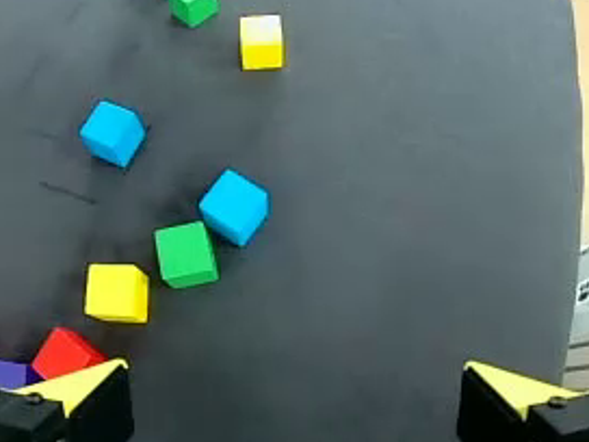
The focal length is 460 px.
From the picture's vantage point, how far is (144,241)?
0.945 ft

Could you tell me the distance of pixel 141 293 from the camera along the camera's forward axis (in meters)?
0.261

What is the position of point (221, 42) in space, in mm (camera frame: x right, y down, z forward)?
(-59, -144, 346)

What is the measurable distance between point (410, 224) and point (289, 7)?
21.3 cm

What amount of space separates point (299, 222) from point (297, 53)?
142 mm

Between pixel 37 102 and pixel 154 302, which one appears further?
pixel 37 102

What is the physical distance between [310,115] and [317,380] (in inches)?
7.19

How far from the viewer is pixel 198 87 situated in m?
0.330

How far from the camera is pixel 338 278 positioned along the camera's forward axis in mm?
284

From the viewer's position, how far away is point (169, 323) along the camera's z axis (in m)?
0.270

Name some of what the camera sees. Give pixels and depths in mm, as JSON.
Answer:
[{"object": "purple cube", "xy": [7, 373], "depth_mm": 224}, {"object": "red cube", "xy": [66, 352], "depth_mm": 232}]

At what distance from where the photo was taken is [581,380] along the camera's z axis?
573 millimetres

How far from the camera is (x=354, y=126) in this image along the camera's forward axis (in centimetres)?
32.3

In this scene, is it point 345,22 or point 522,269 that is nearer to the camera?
point 522,269

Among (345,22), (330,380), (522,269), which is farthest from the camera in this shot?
(345,22)

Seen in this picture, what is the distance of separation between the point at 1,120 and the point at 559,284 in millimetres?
454

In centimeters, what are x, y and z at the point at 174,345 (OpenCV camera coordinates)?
(-7.3, 7.7, 26.6)

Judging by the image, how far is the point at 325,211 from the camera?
11.80 inches
